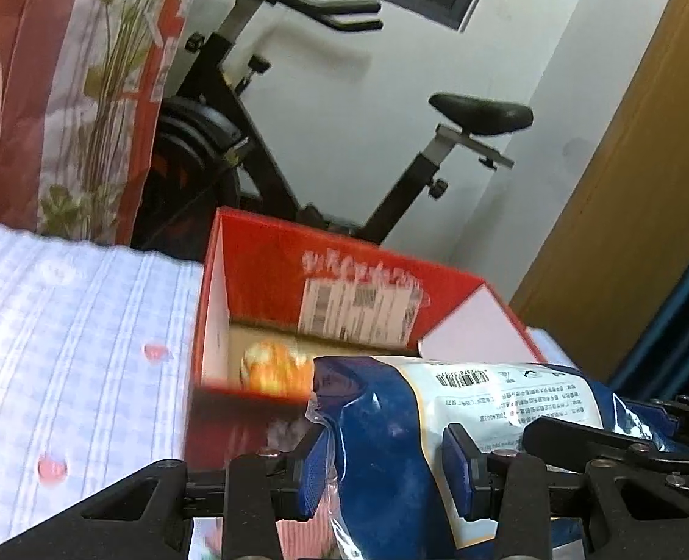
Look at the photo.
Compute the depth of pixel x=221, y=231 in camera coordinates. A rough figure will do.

40cm

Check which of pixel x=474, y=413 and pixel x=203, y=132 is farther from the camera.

pixel x=203, y=132

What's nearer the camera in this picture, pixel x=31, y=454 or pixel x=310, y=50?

pixel x=31, y=454

